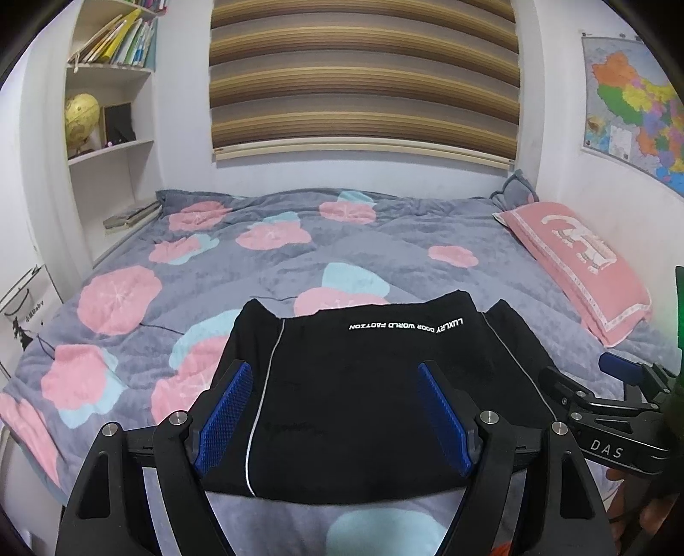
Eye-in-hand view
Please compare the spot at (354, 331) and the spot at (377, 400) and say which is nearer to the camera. the spot at (377, 400)
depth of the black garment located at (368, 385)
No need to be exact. 291 millimeters
